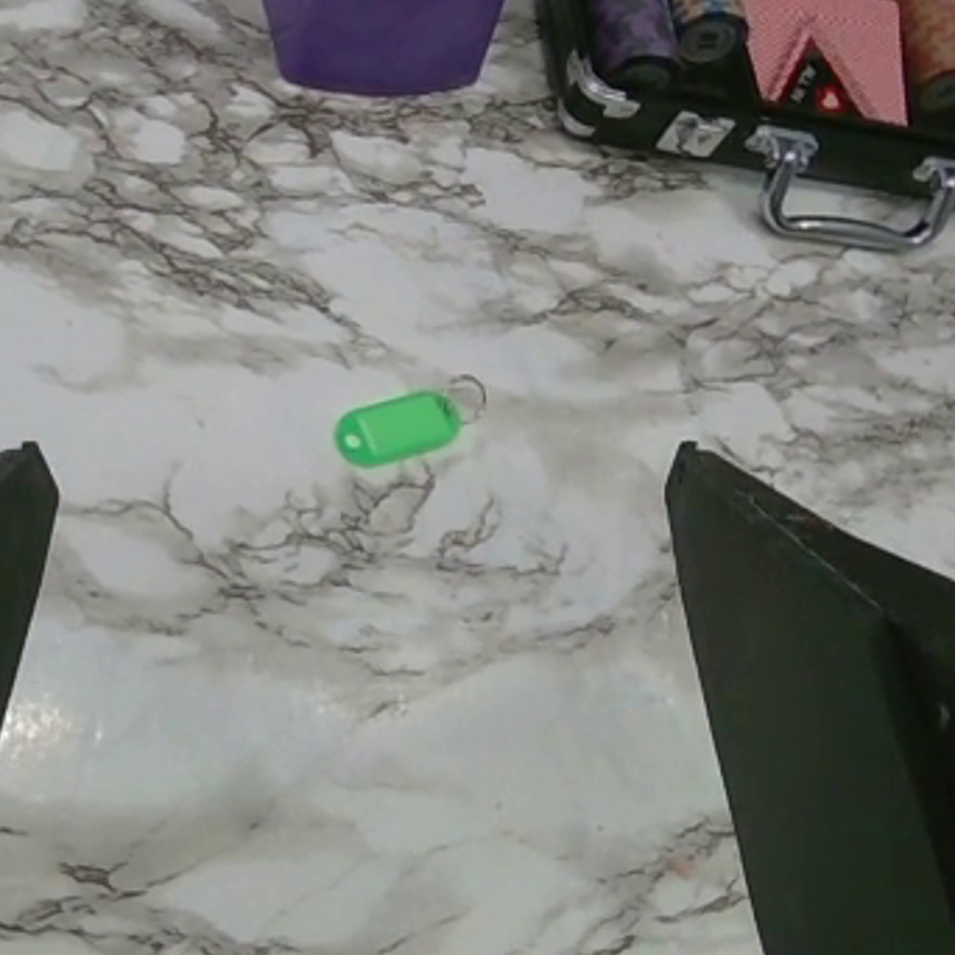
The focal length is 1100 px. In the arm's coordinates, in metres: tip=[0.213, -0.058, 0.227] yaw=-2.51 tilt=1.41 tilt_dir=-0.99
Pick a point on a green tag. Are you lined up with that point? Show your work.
Green tag: pixel (411, 425)
Spot straight below the gripper: (159, 749)
Error right in the picture ≈ 0.078 m
Error up in the picture ≈ 0.117 m
Picture right, in the arm's axes = (cos(yaw), sin(yaw)) = (cos(-2.51), sin(-2.51)) = (-0.807, -0.590)
Picture up, in the arm's axes = (-sin(yaw), cos(yaw)) = (0.590, -0.807)
Move = error right * picture right + error up * picture up = 0.078 * (-0.807, -0.590) + 0.117 * (0.590, -0.807) = (0.006, -0.140) m
Target = tip + move = (0.213, -0.058) + (0.006, -0.140) = (0.219, -0.198) m
Length of the move = sqrt(0.006^2 + (-0.140)^2) = 0.140 m
Lined up (within 0.02 m)? 0.140 >= 0.02, so no
